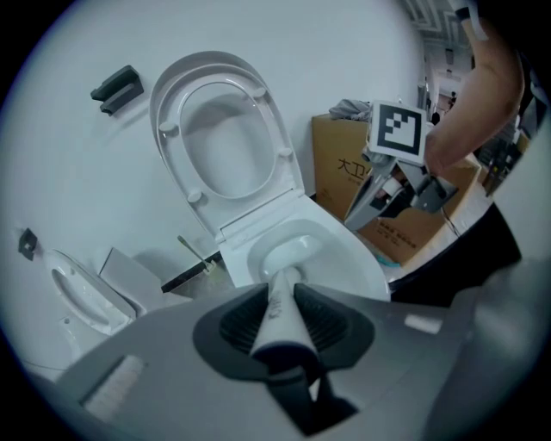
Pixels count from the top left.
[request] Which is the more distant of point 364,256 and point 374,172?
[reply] point 364,256
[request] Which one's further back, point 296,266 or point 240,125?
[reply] point 296,266
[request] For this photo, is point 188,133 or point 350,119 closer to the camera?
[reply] point 188,133
